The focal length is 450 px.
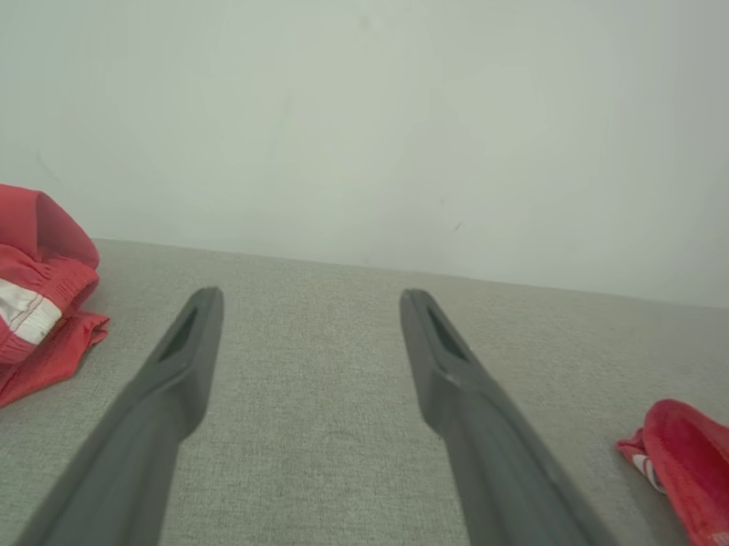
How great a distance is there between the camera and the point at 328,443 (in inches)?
9.57

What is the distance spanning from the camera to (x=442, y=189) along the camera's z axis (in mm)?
648

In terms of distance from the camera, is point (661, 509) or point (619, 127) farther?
point (619, 127)

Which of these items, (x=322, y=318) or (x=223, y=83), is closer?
(x=322, y=318)

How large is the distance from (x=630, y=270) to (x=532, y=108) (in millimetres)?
315

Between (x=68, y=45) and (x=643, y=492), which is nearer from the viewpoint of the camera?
(x=643, y=492)

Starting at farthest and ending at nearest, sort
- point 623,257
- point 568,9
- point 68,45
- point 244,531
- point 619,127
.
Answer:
point 623,257 → point 619,127 → point 568,9 → point 68,45 → point 244,531

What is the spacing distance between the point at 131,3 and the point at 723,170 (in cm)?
83.2

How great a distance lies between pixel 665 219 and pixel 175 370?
2.649 feet

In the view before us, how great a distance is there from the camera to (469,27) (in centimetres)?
56.9

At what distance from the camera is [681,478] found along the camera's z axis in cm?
24.8

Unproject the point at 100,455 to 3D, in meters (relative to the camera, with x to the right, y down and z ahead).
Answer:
(-0.040, 0.028, 0.060)

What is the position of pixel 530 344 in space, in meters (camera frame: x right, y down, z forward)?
(0.134, 0.059, 0.386)

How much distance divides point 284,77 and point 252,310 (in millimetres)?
345

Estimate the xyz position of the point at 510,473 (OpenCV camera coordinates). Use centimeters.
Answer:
(2.1, 2.9, 6.6)

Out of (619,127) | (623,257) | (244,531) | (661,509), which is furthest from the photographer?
(623,257)

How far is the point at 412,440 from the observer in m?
0.259

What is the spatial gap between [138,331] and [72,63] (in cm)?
41.5

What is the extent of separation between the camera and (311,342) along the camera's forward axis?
0.322m

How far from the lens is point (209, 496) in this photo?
20.2cm

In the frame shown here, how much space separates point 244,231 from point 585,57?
49.6 centimetres

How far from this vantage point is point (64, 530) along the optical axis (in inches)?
1.98

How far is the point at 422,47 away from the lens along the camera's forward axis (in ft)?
1.863
